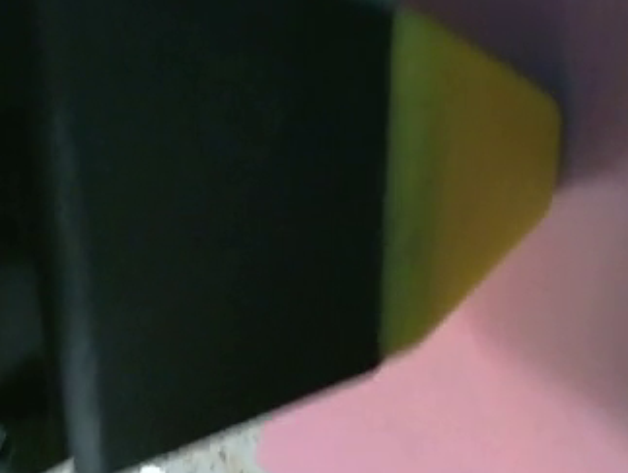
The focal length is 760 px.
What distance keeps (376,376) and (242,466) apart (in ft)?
0.167

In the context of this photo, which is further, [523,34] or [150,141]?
[523,34]

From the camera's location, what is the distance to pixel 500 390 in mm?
121

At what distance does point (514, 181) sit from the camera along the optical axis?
0.300ft

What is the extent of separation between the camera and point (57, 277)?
6.9 centimetres

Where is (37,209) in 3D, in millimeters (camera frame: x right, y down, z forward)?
(-25, -2, 69)

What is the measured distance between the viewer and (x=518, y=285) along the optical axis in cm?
11.6

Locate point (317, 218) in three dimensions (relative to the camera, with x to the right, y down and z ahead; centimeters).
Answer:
(0.0, -0.2, 7.3)

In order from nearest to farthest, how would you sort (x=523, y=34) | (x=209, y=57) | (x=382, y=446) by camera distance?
(x=209, y=57) → (x=523, y=34) → (x=382, y=446)

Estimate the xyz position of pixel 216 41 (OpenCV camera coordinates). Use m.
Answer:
(-0.008, -0.016, 0.067)

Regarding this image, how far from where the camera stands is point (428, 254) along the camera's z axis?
0.078 m

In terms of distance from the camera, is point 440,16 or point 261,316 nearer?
point 261,316

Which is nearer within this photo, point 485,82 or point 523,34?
point 485,82

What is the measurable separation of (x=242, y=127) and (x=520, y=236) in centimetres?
4.3

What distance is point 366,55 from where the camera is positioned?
0.070 m

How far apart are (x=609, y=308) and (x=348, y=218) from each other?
5.2 cm

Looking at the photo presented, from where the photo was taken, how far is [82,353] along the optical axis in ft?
0.230

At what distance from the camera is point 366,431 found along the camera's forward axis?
5.62 inches

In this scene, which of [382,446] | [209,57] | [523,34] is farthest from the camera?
[382,446]

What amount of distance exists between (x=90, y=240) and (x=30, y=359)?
0.023 m

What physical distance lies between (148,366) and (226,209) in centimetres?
1.7

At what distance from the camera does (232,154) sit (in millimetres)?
69

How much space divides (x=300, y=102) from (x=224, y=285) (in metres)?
0.018
